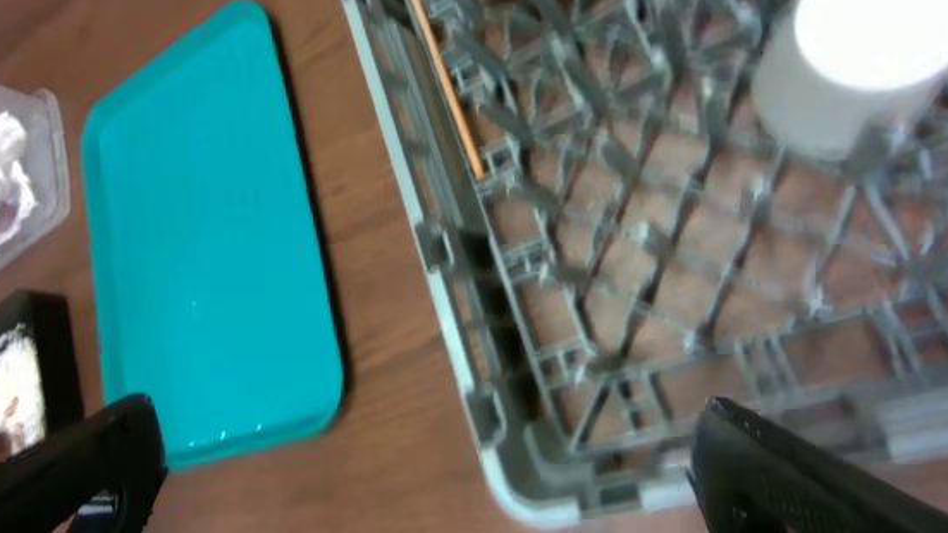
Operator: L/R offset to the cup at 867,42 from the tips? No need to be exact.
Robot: right: 170 millimeters
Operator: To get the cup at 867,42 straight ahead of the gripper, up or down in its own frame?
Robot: up
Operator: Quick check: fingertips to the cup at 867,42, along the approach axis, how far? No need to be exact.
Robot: 152 millimeters
